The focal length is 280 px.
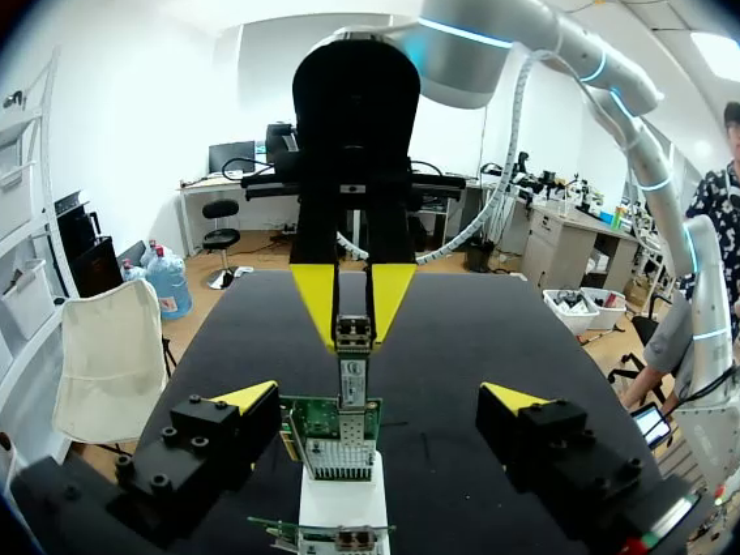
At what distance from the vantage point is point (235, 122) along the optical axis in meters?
2.457

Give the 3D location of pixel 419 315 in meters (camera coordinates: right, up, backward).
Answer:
(0.087, -0.066, -0.474)

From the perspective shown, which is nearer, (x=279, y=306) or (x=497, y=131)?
(x=279, y=306)

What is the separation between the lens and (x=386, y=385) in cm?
33.6

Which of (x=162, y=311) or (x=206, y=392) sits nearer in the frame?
(x=206, y=392)

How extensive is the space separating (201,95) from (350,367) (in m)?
3.349

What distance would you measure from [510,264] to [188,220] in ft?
10.709

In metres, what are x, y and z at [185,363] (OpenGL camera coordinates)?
(-0.279, -0.127, -0.332)

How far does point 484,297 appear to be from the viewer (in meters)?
0.532

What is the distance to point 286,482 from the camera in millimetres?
209

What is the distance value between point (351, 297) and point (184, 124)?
110.76 inches

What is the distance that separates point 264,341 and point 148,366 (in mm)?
745

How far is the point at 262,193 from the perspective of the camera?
15.6 centimetres

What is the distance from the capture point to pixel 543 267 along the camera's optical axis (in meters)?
1.671

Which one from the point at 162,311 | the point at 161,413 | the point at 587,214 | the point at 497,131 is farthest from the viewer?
the point at 497,131

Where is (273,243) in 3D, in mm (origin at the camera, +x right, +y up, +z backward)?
(-1016, 361, -2756)

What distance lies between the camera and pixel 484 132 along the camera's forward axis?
2.503m

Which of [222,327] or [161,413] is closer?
[161,413]

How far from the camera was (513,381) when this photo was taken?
0.334 m

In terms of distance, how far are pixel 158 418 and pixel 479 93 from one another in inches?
21.44

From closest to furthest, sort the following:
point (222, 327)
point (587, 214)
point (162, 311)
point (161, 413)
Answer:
point (161, 413) < point (222, 327) < point (162, 311) < point (587, 214)

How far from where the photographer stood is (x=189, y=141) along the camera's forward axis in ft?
6.980

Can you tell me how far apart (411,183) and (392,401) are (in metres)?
0.260
